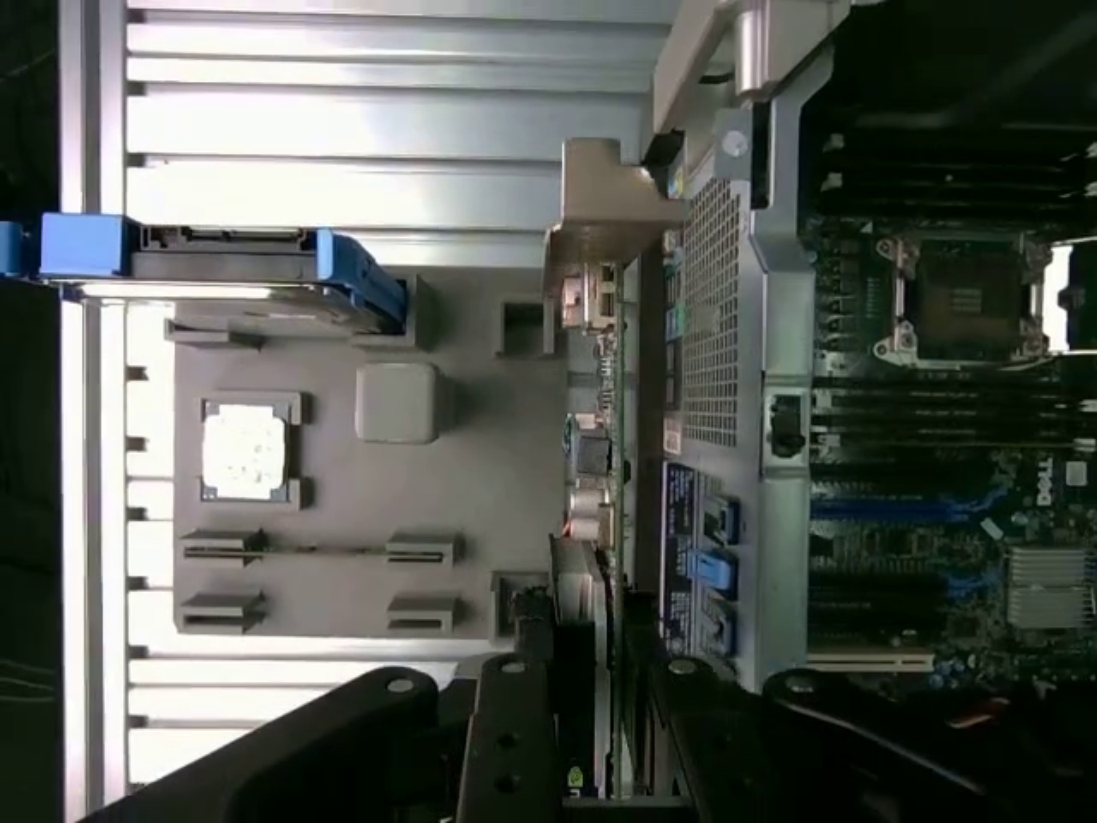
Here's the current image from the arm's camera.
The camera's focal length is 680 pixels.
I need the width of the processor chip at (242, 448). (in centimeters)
4.4 centimeters
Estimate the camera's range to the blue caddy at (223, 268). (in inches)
8.9 inches
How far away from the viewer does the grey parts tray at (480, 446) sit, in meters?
0.376 meters
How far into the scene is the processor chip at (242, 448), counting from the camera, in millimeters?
356 millimeters
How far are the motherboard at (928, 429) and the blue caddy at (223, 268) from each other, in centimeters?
35.1 centimeters
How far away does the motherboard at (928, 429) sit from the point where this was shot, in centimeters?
36.6 centimeters
